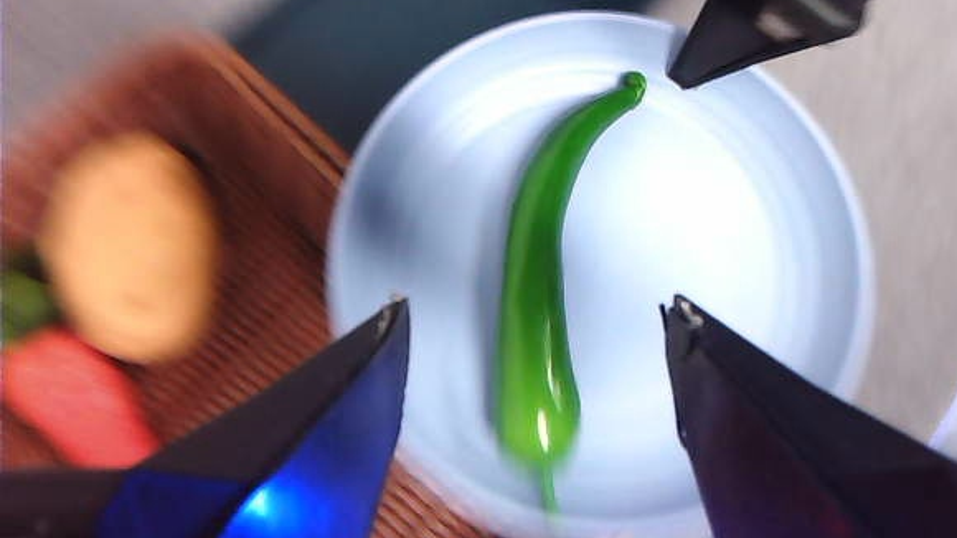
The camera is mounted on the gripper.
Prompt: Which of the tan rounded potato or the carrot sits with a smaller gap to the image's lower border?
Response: the carrot

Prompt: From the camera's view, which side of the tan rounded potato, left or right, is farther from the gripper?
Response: left

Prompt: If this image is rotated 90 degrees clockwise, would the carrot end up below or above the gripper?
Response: above

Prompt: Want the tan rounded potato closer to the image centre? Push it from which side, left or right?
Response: left

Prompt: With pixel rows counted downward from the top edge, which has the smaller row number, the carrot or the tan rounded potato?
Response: the tan rounded potato

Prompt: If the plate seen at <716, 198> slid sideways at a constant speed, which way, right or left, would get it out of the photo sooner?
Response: right

